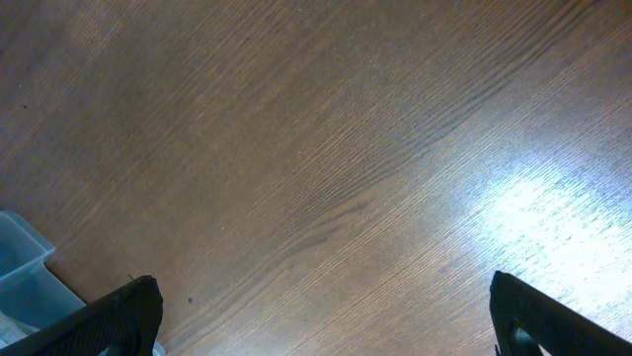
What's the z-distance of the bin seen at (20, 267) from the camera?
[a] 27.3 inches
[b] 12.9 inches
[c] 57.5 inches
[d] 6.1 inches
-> b
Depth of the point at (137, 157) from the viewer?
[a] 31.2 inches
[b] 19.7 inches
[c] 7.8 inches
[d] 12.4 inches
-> d
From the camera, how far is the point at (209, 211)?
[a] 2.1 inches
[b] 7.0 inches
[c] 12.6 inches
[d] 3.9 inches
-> c
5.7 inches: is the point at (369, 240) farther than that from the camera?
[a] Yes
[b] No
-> a
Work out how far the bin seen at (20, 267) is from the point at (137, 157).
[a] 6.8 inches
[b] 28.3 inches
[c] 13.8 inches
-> a
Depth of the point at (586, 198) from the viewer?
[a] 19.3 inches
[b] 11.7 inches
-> b
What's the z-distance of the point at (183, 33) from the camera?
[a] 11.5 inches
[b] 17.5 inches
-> a
